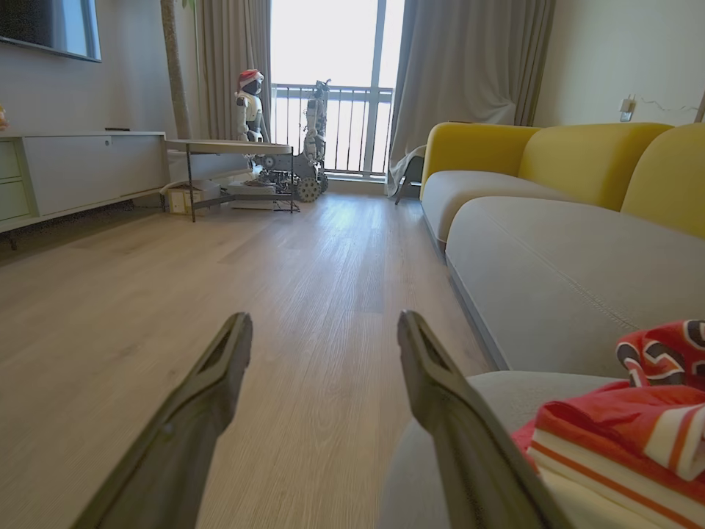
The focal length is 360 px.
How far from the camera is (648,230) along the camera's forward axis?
2.972 ft

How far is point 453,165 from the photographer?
268.2cm

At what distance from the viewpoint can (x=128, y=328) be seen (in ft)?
3.230

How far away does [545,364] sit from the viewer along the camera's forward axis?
0.612m

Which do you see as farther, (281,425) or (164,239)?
(164,239)

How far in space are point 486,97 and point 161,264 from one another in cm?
320.0

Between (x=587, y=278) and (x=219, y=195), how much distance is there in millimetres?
2435

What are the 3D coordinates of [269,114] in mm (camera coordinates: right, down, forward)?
(-800, -1434, 3408)

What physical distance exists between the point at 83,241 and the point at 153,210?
2.692 feet

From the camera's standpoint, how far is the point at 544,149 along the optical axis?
2.178 m

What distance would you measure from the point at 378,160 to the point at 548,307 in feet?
11.698

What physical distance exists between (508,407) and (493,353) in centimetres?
64.9

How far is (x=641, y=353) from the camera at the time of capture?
0.772 ft

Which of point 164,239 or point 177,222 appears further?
point 177,222

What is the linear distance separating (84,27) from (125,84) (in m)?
0.418

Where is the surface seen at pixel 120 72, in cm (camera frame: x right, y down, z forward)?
(-157.9, -130.9, 231.1)

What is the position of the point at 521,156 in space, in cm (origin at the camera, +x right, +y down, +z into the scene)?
(112.8, -72.4, 254.3)

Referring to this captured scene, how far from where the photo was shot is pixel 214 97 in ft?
10.650

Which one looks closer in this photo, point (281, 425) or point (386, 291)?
point (281, 425)

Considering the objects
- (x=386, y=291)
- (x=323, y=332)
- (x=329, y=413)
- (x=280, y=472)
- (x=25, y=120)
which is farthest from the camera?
(x=25, y=120)

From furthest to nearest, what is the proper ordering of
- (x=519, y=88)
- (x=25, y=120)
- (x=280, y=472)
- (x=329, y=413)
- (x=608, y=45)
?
(x=519, y=88) > (x=608, y=45) > (x=25, y=120) > (x=329, y=413) > (x=280, y=472)

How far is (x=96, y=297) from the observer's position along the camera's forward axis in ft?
3.728

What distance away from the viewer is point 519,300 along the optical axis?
29.37 inches
